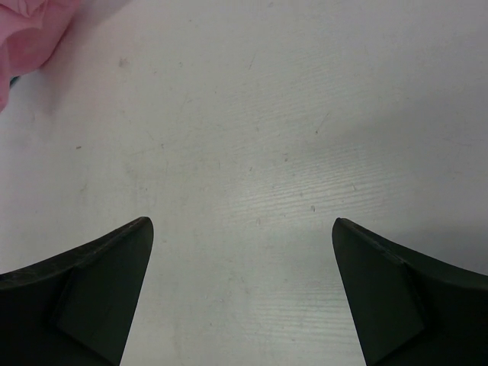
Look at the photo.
the pink cloth near 33,24 along-axis offset from the jaw tips (inches): 12.7
lateral correction for the pink cloth near 33,24 (inches): left 10.6
